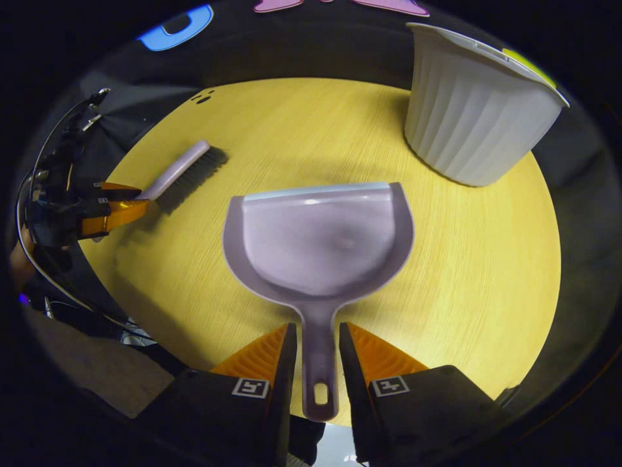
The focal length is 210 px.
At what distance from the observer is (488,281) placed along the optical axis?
0.14 meters

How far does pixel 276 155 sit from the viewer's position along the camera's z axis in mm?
233

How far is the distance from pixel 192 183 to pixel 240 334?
0.20m

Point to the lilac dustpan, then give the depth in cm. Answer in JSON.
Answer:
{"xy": [321, 240], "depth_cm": 18.1}

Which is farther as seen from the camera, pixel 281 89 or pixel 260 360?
pixel 281 89

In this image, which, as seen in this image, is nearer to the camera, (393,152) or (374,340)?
(374,340)

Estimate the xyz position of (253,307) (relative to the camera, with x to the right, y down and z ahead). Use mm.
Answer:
(-52, 75, 170)

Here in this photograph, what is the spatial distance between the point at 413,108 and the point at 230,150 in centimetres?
23.7

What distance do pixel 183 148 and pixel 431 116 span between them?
36.4 centimetres

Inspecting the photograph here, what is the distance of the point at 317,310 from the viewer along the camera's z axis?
145 millimetres

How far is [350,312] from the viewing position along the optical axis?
6.28 inches

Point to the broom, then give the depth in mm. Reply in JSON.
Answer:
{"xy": [181, 172], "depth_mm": 199}

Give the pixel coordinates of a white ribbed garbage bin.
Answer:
[473,113]

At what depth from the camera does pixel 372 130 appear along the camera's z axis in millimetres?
234

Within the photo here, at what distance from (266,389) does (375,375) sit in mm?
50

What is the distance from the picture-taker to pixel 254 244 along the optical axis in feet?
0.61

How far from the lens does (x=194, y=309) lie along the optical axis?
6.77 inches

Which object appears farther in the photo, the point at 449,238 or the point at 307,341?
the point at 449,238

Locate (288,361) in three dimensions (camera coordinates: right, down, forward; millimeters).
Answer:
(-12, 77, 90)

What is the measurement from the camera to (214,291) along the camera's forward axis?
0.18 m
